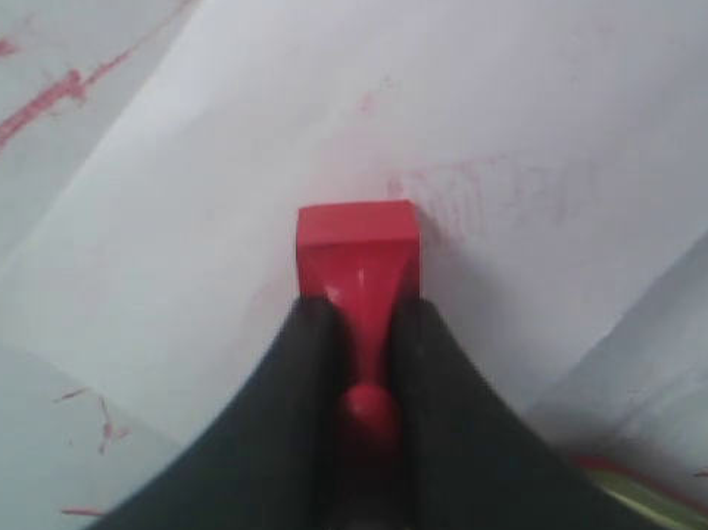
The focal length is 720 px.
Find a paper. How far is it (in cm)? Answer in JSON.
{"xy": [530, 52], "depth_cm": 13.3}
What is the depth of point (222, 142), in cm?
13.4
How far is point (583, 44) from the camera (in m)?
0.13
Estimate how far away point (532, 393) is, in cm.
16.5
